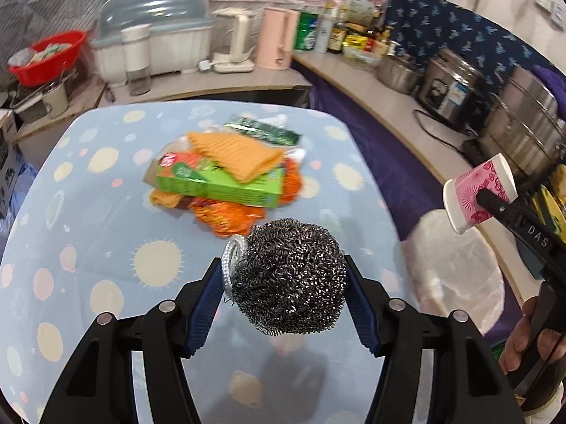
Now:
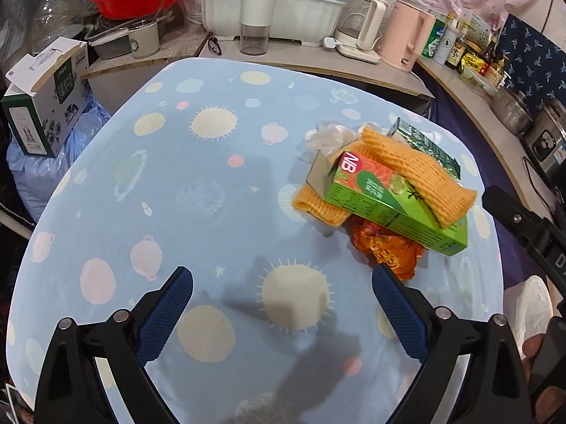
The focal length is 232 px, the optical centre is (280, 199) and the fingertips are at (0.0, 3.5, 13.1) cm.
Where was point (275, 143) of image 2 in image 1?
[142, 163]
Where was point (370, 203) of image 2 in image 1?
[183, 182]
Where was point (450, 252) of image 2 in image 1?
[273, 203]
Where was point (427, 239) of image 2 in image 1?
[241, 197]
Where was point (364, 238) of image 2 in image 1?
[194, 210]
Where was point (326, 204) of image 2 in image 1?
[165, 193]
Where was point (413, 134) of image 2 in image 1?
[243, 123]
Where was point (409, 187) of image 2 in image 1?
[214, 163]
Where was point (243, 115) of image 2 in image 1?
[123, 148]
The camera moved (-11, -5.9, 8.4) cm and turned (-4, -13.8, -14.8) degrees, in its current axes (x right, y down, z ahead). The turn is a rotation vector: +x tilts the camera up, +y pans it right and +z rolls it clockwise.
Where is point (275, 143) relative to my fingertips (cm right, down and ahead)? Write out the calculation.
Same point in image 1: (142, 163)
Lens distortion: too large to triangulate
Depth ≈ 28.1 cm
Right of the camera ≈ -0.7 cm
Down from the camera ≈ -7.0 cm
From the fingertips = (right, down, depth) - fingertips = (-0.7, -7.0, 28.1) - (0.0, 3.5, 13.1) = (-0.7, -10.5, 15.0) cm
Would closing now pinch that exact spot? no
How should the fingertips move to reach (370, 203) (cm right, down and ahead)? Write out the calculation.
Same point in image 1: (183, 182)
Lens distortion: too large to triangulate
Depth ≈ 17.7 cm
Right of the camera ≈ 7.2 cm
Down from the camera ≈ 0.3 cm
From the fingertips = (right, down, depth) - fingertips = (7.2, 0.3, 17.7) - (0.0, 3.5, 13.1) = (7.2, -3.2, 4.6) cm
Would closing now pinch that exact spot? no
